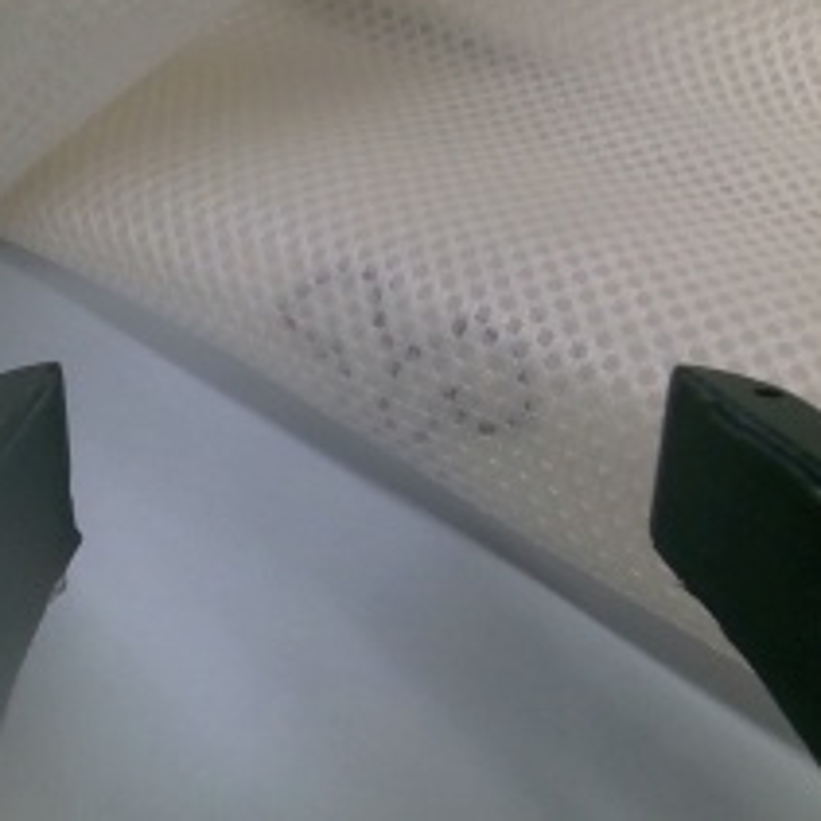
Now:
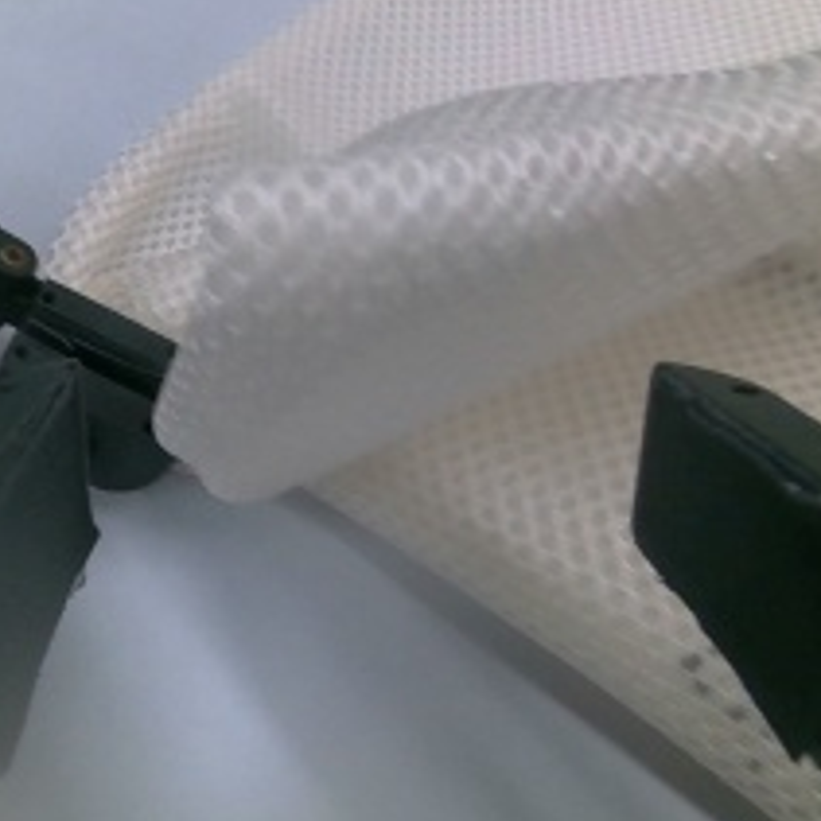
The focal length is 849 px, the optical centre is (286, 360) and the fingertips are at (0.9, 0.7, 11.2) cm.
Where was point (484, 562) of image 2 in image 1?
[185, 294]
